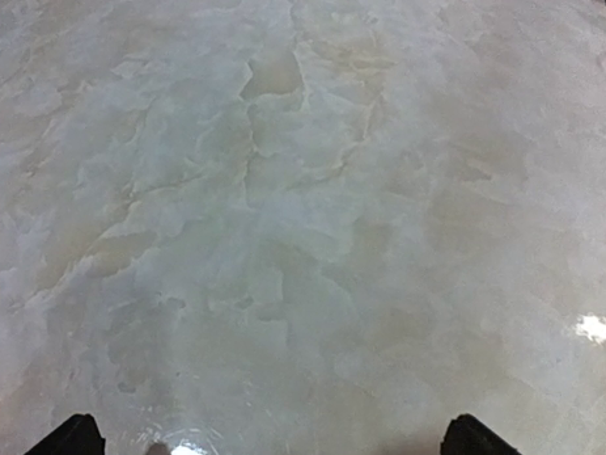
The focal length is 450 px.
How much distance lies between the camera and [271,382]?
0.129 m

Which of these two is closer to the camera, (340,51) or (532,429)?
(532,429)

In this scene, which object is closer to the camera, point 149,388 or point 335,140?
point 149,388

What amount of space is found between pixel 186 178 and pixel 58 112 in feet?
0.291

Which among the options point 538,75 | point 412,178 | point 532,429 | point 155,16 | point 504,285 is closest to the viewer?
point 532,429

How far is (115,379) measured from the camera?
127 mm

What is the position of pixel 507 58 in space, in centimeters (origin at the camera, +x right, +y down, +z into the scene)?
(11.6, -9.3, 22.1)

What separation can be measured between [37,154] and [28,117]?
0.103 ft

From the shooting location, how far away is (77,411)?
0.121 metres

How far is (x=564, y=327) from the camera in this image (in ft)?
0.451

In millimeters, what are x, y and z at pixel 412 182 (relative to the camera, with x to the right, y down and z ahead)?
(43, -17, 171)

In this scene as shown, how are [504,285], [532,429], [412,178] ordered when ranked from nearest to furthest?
[532,429] → [504,285] → [412,178]

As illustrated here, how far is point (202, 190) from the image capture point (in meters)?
0.168

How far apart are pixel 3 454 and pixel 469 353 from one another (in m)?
0.156

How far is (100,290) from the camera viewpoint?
144mm

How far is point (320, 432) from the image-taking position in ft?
0.397

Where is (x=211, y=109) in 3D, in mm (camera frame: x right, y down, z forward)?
(-41, -53, 193)

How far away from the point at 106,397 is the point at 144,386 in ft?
0.044

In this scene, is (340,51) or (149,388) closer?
(149,388)

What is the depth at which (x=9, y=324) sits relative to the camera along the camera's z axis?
135mm

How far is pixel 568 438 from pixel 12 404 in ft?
0.601

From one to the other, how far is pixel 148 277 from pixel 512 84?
197 mm

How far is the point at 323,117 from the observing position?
19.1 centimetres
